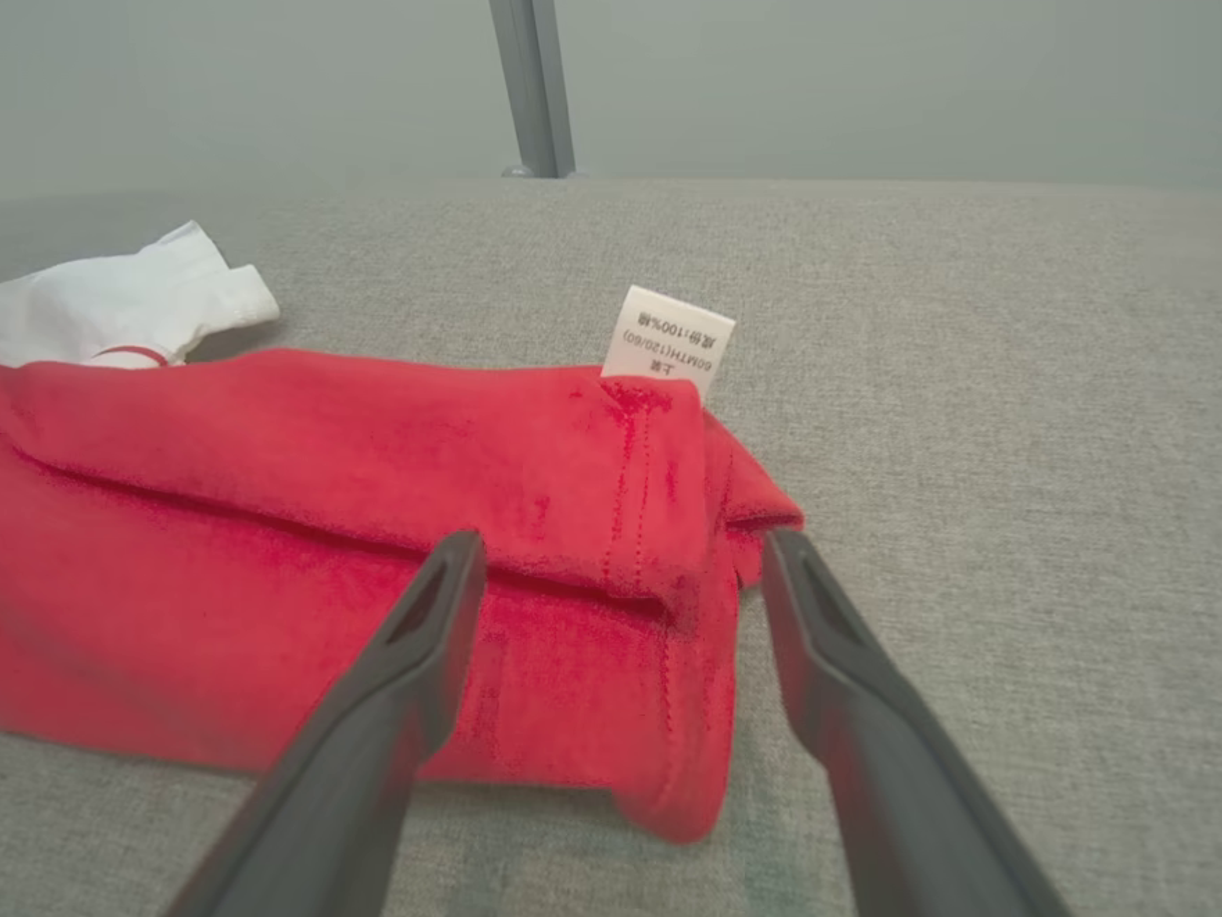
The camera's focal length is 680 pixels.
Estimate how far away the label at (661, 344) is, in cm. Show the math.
True span ≈ 2.6 cm
Edges: (614, 328), (720, 364)
Apparent span = √((720 − 614)² + (364 − 328)²) = 112 px
Depth = focal length × true span ÷ apparent span = 680 × 2.6 ÷ 112 = 15.8 cm
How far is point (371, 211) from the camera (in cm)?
33.8
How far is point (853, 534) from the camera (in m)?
0.18
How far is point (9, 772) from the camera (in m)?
0.15
